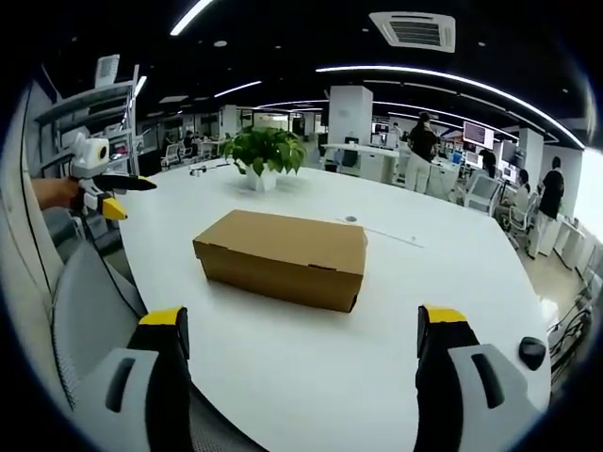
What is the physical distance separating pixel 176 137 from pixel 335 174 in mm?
6445

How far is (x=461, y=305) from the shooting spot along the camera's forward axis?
28.6cm

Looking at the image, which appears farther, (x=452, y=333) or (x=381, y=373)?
(x=381, y=373)

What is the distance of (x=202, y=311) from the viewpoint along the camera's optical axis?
0.955 ft

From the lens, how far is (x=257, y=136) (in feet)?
2.36

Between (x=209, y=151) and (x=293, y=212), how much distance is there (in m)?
5.47

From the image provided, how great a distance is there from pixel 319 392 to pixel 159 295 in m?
0.34

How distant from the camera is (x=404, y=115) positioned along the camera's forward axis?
5.17 m

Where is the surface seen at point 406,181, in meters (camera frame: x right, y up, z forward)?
(1.510, 0.602, 2.564)

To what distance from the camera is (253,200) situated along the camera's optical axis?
77.2cm

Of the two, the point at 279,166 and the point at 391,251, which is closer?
the point at 391,251

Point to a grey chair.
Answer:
(89,311)

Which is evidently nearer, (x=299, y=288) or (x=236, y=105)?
(x=299, y=288)

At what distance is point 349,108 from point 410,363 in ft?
19.66

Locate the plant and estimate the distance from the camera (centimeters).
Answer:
[267, 156], 77.4 centimeters

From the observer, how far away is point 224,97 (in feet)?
18.35

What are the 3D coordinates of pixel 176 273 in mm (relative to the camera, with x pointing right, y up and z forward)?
(-280, -113, 368)

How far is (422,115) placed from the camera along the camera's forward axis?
6.945 ft

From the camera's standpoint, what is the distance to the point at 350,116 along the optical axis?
5.02 meters
